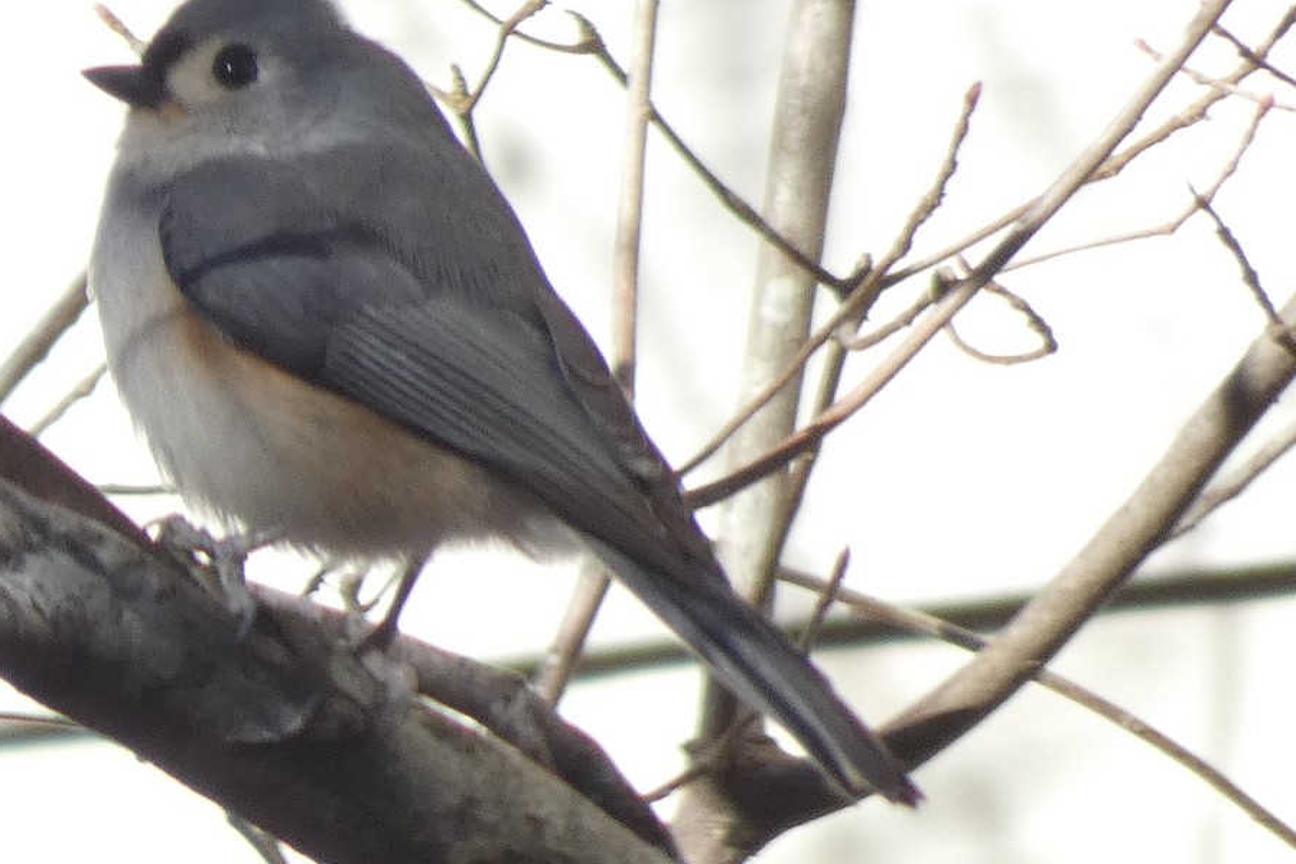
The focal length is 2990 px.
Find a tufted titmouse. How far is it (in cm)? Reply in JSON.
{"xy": [386, 331], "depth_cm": 39.6}
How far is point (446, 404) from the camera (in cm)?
38.7
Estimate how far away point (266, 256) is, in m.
0.401
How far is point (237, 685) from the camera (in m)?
0.281
